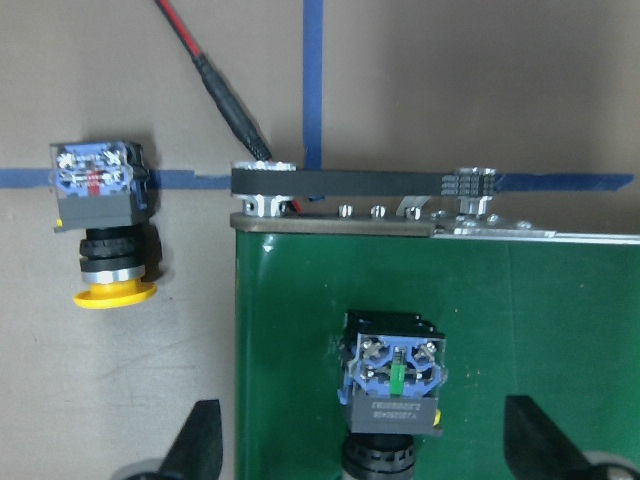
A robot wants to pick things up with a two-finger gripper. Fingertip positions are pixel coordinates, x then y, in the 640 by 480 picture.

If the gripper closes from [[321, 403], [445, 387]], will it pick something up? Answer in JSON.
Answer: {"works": true}

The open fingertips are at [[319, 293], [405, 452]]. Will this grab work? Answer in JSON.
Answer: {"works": false, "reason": "blocked"}

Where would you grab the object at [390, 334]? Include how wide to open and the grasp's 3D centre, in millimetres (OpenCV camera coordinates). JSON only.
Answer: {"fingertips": [[314, 364], [455, 369]], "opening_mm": 61, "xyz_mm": [27, 53, 195]}

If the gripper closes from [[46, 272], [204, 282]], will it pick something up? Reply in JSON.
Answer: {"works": true}

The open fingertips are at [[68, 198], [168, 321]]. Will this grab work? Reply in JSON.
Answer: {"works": false, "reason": "finger_hits_object"}

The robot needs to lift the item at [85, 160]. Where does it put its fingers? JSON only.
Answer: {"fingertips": [[47, 222], [175, 216]]}

